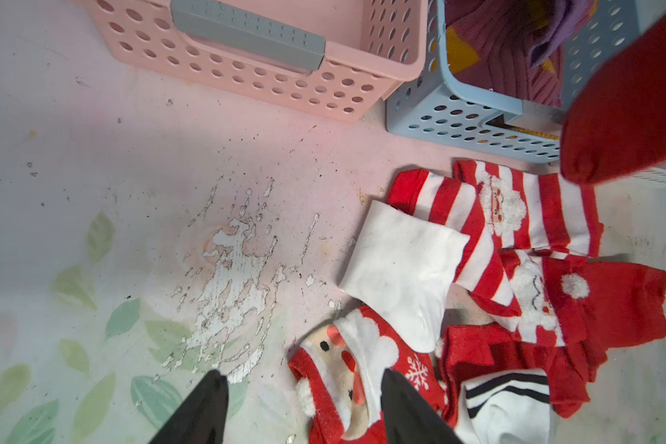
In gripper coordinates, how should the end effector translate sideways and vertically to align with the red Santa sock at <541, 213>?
right 23.8 cm / down 3.1 cm
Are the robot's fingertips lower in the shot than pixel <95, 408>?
no
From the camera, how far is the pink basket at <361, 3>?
26.2 cm
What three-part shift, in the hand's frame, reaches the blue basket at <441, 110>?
right 10.4 cm / up 6.3 cm / forward 15.7 cm
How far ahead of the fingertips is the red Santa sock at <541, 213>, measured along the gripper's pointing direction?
18.4 cm
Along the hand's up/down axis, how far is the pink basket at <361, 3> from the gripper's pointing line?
up 14.3 cm
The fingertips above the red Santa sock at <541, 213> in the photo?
no
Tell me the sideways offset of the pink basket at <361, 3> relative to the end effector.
right 5.4 cm
